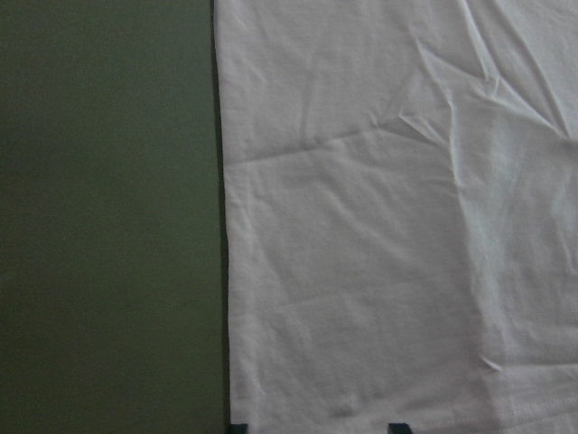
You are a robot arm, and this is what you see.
pixel 177,138 observed depth = 16.8 centimetres
pixel 127,323 → pixel 521,73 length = 21.8 centimetres
pixel 74,152 camera depth = 15.8 centimetres
sensor-to-pixel 562,382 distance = 19.5 centimetres
point-to-point distance pixel 219,159–pixel 554,421 = 19.1 centimetres
